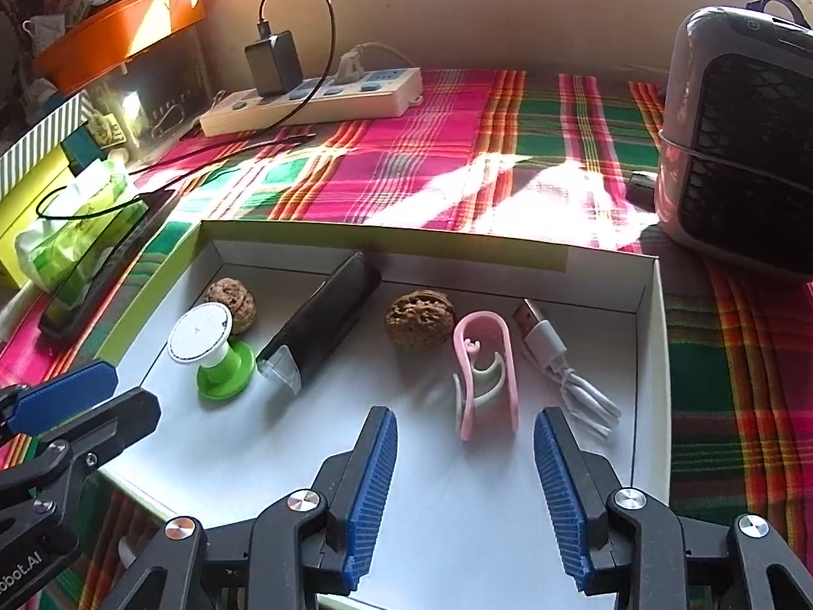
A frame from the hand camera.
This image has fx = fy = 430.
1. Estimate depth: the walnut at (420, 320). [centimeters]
16.5 cm.
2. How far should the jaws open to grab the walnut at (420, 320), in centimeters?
2.9 cm.
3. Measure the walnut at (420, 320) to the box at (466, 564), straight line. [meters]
0.092 m.
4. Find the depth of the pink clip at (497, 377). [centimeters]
16.3 cm.
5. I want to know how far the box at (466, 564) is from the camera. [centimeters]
12.4 cm.
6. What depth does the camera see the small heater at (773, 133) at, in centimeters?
13.7 cm.
